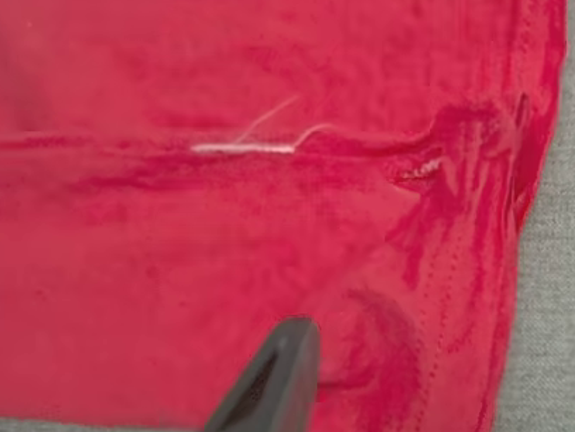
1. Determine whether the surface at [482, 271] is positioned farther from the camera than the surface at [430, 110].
nope
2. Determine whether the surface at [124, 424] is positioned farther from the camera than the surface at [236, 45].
nope
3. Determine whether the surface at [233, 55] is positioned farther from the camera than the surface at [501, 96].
yep
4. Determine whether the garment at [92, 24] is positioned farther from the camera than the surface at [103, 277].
yep
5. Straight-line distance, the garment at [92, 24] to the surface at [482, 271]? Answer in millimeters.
150 mm
